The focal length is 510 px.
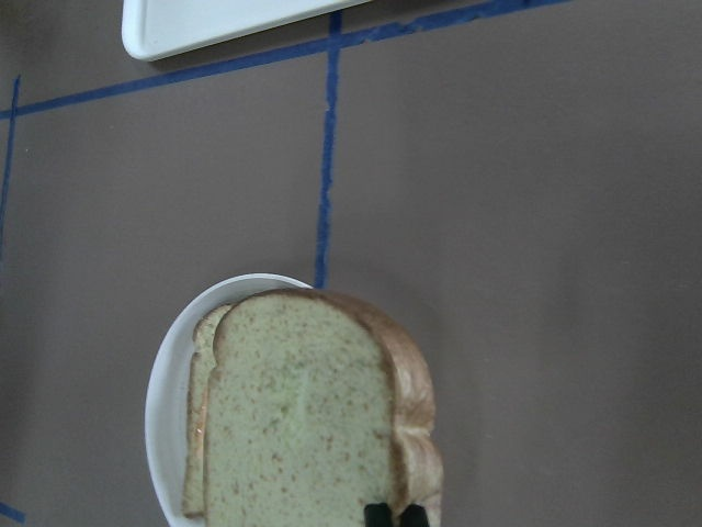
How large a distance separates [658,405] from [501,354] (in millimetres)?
77

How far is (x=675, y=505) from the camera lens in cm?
23.8

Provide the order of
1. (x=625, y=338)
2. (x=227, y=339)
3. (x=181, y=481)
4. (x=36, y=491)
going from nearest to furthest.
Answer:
1. (x=227, y=339)
2. (x=625, y=338)
3. (x=181, y=481)
4. (x=36, y=491)

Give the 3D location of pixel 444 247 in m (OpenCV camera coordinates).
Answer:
(0.055, -0.008, 0.301)

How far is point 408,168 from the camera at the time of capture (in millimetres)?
317

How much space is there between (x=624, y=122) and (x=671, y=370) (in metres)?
0.126

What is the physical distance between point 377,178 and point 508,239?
9.2cm

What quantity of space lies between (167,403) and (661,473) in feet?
1.010

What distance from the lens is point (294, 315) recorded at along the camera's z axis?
0.197m

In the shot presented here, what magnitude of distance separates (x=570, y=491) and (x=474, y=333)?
0.093m

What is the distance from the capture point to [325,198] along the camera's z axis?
344 mm

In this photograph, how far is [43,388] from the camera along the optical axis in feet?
1.568

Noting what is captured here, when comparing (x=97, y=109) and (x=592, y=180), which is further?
(x=97, y=109)

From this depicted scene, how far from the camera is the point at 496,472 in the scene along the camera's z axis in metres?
0.277

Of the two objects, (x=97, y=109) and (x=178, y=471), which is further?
(x=97, y=109)

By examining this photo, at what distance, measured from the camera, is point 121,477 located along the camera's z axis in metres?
0.417

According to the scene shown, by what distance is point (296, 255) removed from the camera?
1.153ft

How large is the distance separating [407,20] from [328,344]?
236 millimetres

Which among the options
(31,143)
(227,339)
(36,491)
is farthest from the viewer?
(31,143)

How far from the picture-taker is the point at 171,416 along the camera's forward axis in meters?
0.365

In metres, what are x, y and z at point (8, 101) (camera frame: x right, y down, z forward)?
(-0.379, -0.177, 0.556)

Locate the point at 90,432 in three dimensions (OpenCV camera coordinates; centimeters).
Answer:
(-22.8, 14.8, 44.0)

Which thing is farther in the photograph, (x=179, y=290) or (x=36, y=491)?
(x=36, y=491)
